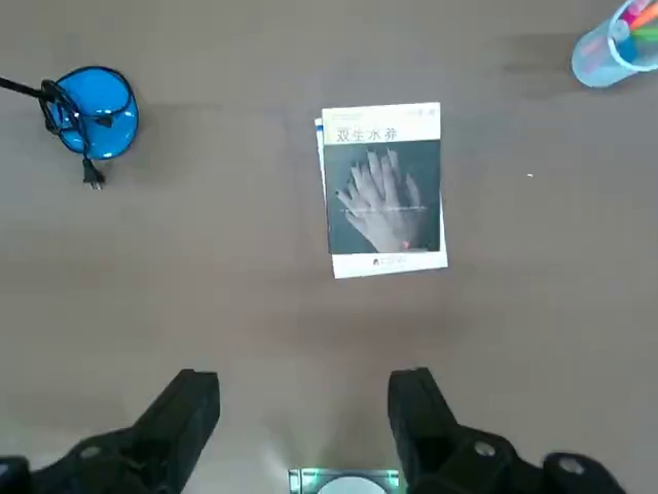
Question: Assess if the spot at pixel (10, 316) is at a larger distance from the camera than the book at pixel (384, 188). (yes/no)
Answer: yes

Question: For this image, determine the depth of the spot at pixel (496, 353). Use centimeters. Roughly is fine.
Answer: 66 centimeters from the camera.

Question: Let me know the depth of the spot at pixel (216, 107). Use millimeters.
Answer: Roughly 625 millimeters.

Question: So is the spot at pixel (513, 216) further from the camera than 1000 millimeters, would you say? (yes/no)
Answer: no

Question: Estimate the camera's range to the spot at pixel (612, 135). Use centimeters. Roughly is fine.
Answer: Looks like 59 centimeters.

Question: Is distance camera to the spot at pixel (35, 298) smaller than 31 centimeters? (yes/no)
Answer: no

